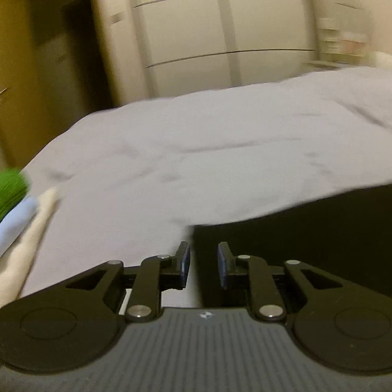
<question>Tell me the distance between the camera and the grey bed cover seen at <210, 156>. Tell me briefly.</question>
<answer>Maybe 416 mm.</answer>
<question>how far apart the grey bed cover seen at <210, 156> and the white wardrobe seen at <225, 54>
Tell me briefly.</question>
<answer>About 1573 mm apart.</answer>
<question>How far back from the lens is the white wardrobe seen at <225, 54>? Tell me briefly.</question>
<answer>Depth: 1557 mm.</answer>
